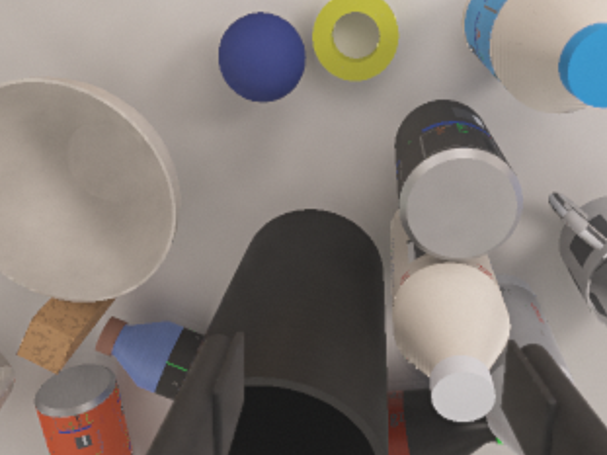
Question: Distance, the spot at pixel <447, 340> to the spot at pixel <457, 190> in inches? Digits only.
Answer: 3.1

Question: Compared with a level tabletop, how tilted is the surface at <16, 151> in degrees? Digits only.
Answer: 53

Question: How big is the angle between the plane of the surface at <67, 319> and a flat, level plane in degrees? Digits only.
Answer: 90

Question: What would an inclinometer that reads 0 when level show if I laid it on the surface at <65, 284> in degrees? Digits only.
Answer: 78

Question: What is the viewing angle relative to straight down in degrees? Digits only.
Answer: 26

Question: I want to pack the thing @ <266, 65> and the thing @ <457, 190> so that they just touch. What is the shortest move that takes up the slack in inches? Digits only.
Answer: 3.0

